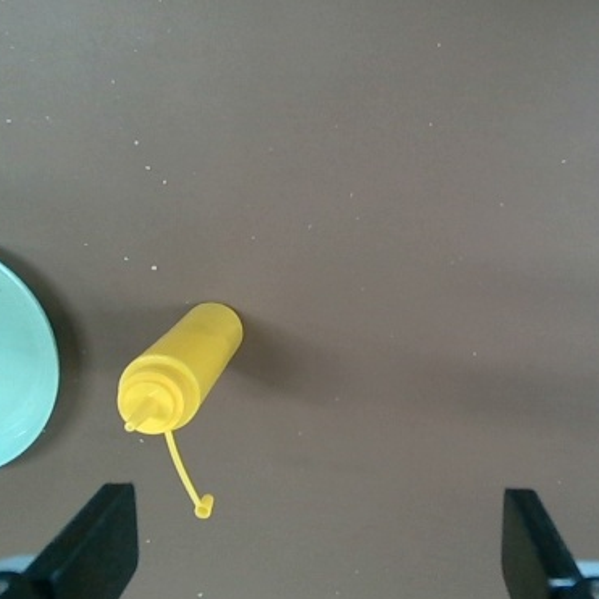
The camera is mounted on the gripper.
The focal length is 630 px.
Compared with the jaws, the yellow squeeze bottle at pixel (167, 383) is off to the left.
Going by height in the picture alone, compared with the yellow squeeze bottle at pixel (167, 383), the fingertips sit lower.
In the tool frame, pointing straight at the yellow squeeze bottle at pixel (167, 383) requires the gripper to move down.
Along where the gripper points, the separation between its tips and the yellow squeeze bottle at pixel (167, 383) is 7.4 inches.
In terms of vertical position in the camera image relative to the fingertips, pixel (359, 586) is further down.
